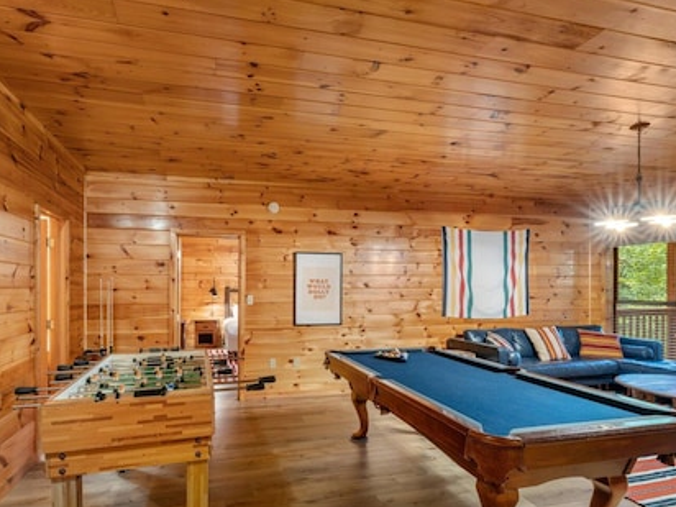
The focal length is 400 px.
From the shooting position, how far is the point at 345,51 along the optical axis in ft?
7.05

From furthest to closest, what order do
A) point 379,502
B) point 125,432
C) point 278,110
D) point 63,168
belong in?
point 63,168 > point 278,110 > point 379,502 > point 125,432

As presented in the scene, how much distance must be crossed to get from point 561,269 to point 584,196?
1.05 meters

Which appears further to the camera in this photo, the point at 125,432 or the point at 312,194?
the point at 312,194

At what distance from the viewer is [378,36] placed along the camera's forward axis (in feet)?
6.73

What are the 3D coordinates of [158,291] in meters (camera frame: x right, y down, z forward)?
(-2.04, 0.43, 4.17)

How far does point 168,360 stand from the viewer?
98.2 inches

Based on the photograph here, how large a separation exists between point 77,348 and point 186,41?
3.11 metres

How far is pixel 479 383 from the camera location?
260cm

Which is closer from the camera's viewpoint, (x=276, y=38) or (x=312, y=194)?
(x=276, y=38)

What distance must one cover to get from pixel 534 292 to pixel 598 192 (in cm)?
148

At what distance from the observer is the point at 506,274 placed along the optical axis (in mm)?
5809

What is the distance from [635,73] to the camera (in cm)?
256

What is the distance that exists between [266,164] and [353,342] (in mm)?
2438

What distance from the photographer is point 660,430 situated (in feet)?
5.93

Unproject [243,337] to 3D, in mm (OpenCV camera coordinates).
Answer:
(-1154, 1007, 4519)

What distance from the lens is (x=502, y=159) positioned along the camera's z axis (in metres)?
4.14

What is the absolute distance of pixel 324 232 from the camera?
4.96 metres

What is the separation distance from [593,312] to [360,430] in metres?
4.48

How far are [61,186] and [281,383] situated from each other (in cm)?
310

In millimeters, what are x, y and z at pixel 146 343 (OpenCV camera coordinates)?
(-2144, 1007, 4068)

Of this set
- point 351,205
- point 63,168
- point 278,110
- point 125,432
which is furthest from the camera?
point 351,205

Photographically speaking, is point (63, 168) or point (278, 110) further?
point (63, 168)
